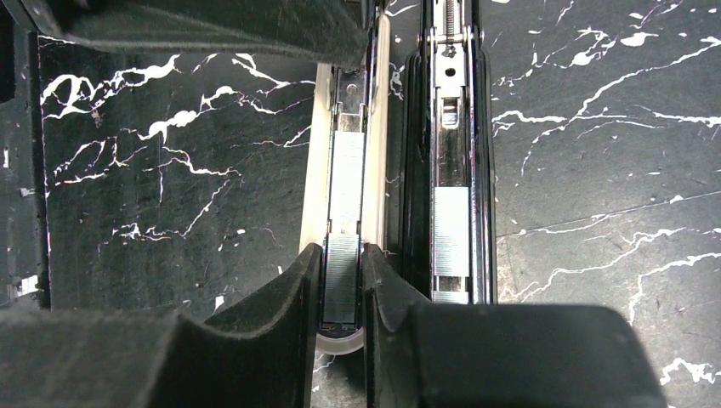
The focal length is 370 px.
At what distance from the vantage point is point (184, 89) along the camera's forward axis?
19.6 centimetres

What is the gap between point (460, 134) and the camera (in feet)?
0.461

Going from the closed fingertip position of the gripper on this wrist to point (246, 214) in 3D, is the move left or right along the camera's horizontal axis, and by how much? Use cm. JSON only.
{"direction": "left", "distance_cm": 4.7}

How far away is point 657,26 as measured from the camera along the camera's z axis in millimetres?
154

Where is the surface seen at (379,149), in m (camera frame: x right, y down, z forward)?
(0.008, -0.024, 0.153)

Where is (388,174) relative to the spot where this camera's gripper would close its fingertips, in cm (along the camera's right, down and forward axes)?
(2.0, -3.3, 1.8)

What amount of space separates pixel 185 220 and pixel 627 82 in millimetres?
211

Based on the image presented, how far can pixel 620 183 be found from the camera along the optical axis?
0.487ft

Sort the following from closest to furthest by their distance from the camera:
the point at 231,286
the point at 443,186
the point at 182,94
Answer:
the point at 443,186 → the point at 231,286 → the point at 182,94

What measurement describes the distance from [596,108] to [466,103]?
0.060 m

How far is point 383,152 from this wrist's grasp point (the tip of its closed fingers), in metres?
0.045

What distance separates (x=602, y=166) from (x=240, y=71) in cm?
17.6

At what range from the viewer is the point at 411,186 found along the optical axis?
15.7 cm

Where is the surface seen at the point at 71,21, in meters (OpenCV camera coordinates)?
(-0.073, -0.047, 0.092)

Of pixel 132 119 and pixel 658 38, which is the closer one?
pixel 658 38

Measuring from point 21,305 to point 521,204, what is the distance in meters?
0.262

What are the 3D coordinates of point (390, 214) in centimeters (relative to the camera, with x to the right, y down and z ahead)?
(1.3, 0.3, 16.4)

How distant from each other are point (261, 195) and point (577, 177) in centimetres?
14.1

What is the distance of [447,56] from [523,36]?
4.7cm

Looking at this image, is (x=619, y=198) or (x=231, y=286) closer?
(x=619, y=198)

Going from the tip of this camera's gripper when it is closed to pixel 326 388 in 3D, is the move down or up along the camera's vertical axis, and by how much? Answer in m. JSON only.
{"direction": "down", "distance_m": 0.026}

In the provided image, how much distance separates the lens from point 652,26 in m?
0.154

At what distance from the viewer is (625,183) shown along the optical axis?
148mm

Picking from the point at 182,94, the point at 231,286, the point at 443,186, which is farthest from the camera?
the point at 182,94

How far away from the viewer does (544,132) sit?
0.157 meters

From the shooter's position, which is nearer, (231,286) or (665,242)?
(665,242)

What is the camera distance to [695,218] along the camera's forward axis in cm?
14.1
